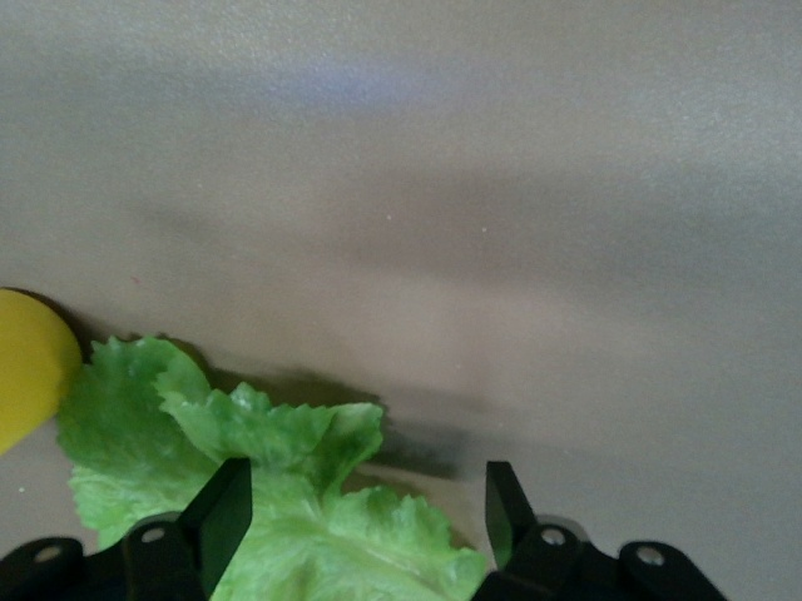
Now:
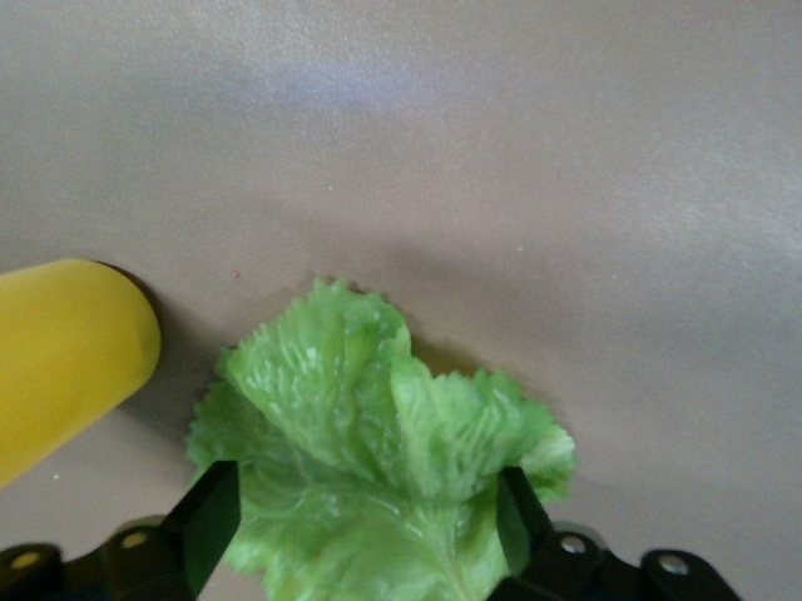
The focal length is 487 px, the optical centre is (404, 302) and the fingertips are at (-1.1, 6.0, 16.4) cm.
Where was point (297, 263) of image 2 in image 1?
[189, 262]
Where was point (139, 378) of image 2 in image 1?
[61, 388]
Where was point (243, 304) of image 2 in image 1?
[147, 305]
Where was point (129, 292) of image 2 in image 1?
[36, 312]
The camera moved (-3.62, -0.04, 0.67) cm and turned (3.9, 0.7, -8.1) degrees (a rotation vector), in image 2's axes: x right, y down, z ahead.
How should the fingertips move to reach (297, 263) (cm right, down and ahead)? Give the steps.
In image 1: (189, 262)
Lens distortion: small
Corrected for the turn = (189, 262) rotated by (-3.9, -0.7, 8.1) degrees = (189, 265)
Parallax in x = 189 - 297 = -108 px
Pixels from centre = 189 - 404 = -215 px
Depth = (focal length * move right - pixels from centre * move ahead) / parallax = (487 * (-3.62) - (-215) * 0.67) / (-108) = (-1762.94 - (-144.05)) / (-108) = -1618.89 / (-108) = 15.0 cm
Right of the camera = (x - centre x) * depth / focal length = (297 - 404) * 15.0 / 487 = -3.3 cm
Down from the camera = (y - centre y) * depth / focal length = (263 - 302) * 15.0 / 487 = -1.2 cm
From the fingertips = (right, down, depth) - fingertips = (-3.3, -1.2, 15.0) - (-1.1, 6.0, 16.4) = (-2.2, -7.2, -1.4) cm
Between the fingers? no
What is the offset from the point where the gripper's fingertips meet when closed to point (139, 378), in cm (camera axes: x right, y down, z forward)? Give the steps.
In image 1: (61, 388)
Lens distortion: small
Corrected for the turn = (61, 388) rotated by (-3.9, -0.7, 8.1) degrees = (37, 372)
Parallax in x = 37 - 139 = -102 px
Pixels from centre = 37 - 404 = -367 px
Depth = (focal length * move right - pixels from centre * move ahead) / parallax = (487 * (-3.62) - (-367) * 0.67) / (-102) = (-1762.94 - (-245.89)) / (-102) = -1517.05 / (-102) = 14.9 cm
Right of the camera = (x - centre x) * depth / focal length = (139 - 404) * 14.9 / 487 = -8.1 cm
Down from the camera = (y - centre y) * depth / focal length = (378 - 302) * 14.9 / 487 = 2.3 cm
From the fingertips = (right, down, depth) - fingertips = (-8.1, 2.3, 14.9) - (-1.1, 6.0, 16.4) = (-7.0, -3.7, -1.5) cm
Between the fingers? no
